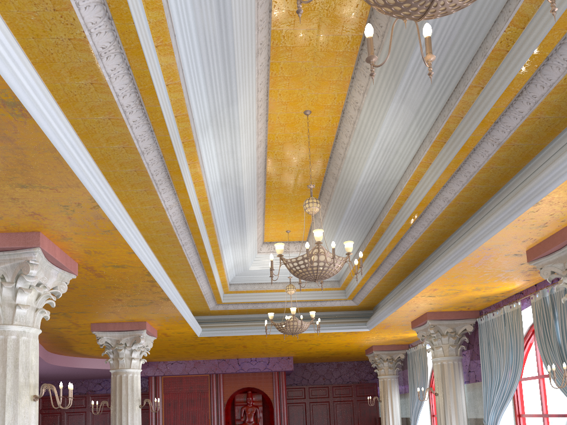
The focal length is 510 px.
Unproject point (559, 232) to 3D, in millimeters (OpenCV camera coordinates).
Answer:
(3036, 225, 5734)

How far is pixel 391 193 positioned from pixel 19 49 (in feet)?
16.6

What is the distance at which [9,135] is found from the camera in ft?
11.6

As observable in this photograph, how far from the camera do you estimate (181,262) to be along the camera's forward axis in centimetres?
799

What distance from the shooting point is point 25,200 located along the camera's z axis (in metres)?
4.43

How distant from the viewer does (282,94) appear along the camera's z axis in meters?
6.26

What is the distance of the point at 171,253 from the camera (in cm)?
760

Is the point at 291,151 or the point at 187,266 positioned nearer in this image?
the point at 291,151

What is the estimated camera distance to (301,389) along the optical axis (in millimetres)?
17647

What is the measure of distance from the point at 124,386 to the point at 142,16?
24.0 feet

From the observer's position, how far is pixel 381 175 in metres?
7.04

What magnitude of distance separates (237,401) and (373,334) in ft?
20.3

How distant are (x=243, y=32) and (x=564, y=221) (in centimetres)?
369

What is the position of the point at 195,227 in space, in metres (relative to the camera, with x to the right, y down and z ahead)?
(-1.17, 0.21, 6.97)

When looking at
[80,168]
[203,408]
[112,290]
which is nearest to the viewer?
[80,168]

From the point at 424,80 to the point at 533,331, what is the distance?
571 cm

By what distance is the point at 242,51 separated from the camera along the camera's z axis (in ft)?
16.4

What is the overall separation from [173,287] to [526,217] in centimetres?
490

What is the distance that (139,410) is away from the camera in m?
9.26

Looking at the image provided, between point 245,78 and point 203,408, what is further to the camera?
point 203,408

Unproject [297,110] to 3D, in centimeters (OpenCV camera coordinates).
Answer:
(16, -116, 655)

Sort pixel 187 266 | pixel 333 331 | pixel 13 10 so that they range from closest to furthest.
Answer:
pixel 13 10 → pixel 187 266 → pixel 333 331

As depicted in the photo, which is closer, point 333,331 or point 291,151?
point 291,151
